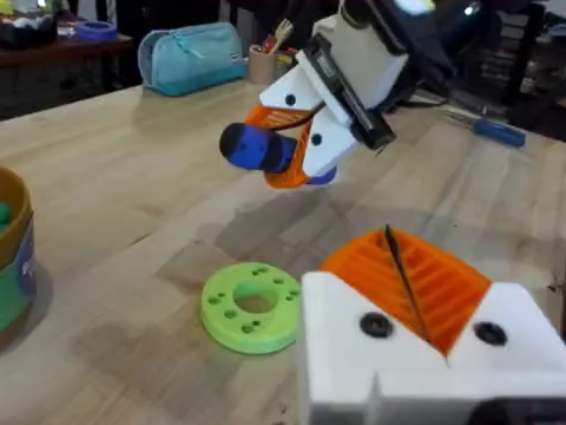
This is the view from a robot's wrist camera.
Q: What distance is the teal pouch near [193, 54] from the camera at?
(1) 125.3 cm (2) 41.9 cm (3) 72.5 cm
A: 3
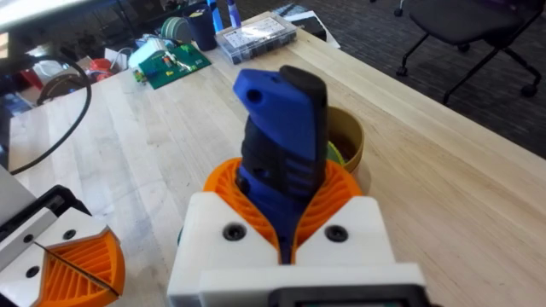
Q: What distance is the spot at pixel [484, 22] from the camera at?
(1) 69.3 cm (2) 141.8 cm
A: 2
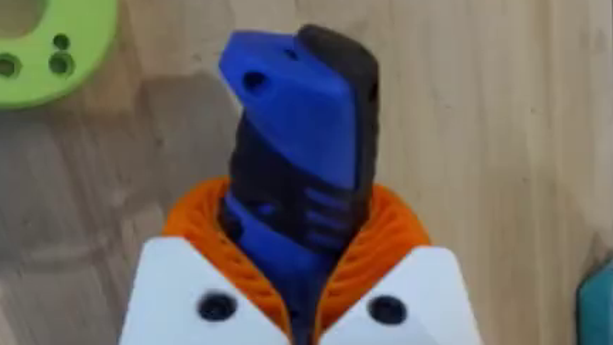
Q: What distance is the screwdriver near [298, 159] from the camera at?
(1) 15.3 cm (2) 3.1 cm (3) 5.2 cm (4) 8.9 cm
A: 1
